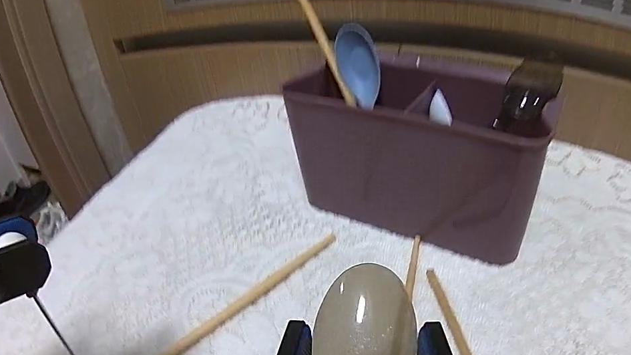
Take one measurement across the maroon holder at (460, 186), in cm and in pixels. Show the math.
Actual span: about 13.3 cm
Opposite edges: (383, 228), (433, 60)
Span in pixels = sqrt((433 - 383)^2 + (228 - 60)^2) = 175 px
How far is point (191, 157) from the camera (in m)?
0.423
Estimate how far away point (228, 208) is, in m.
0.349
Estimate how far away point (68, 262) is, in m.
0.316
